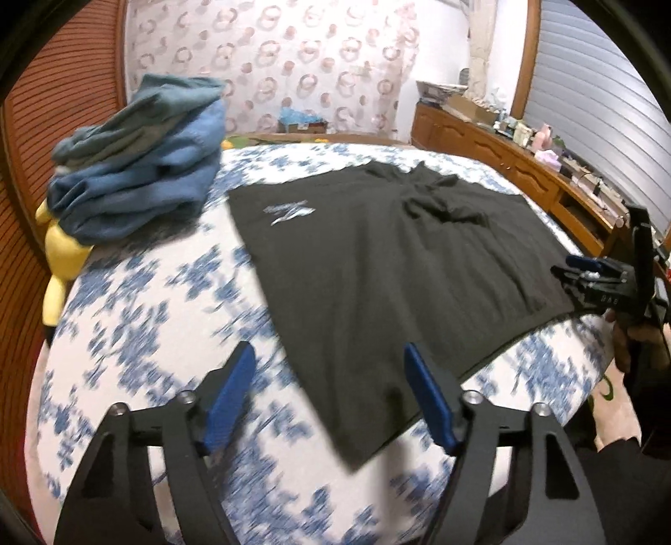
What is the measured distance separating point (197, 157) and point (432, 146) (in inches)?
84.42

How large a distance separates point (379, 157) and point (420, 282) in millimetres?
275

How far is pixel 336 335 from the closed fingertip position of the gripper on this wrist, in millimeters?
23

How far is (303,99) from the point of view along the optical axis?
1645 mm

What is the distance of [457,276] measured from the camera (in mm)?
197

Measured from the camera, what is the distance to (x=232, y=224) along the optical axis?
22.2 cm

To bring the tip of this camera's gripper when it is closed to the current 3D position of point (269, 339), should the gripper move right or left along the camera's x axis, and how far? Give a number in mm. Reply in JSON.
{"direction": "left", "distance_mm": 35}

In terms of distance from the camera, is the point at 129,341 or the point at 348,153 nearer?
the point at 129,341

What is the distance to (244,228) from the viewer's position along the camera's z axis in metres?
0.217

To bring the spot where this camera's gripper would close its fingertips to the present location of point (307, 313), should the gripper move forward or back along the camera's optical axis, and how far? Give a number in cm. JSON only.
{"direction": "forward", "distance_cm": 3.1}

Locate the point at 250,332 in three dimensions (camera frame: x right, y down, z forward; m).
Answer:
(-0.047, 0.030, 0.152)

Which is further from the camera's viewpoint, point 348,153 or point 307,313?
point 348,153

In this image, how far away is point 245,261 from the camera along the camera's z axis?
0.629ft

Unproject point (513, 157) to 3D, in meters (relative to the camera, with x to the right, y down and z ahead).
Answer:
(1.079, -0.733, 1.104)

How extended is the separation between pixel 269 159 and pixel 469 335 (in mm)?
330

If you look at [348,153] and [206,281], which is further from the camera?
[348,153]

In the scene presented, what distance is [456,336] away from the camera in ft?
0.514

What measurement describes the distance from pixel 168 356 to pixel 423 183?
0.325 meters

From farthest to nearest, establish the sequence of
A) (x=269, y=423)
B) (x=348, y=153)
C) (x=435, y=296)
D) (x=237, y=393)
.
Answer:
(x=348, y=153), (x=435, y=296), (x=269, y=423), (x=237, y=393)

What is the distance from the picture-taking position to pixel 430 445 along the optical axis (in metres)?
0.113

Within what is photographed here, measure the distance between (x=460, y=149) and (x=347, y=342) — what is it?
194.0 centimetres

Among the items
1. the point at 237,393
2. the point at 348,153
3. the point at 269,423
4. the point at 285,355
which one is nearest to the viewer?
the point at 237,393

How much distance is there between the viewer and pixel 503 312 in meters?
0.175

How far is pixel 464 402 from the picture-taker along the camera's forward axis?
0.223ft

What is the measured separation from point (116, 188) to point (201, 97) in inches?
5.45

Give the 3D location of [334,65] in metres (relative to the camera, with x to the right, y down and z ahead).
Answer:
(0.048, -1.667, 1.479)

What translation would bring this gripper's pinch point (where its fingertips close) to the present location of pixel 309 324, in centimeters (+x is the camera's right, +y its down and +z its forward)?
(-1.1, -0.9, 2.6)
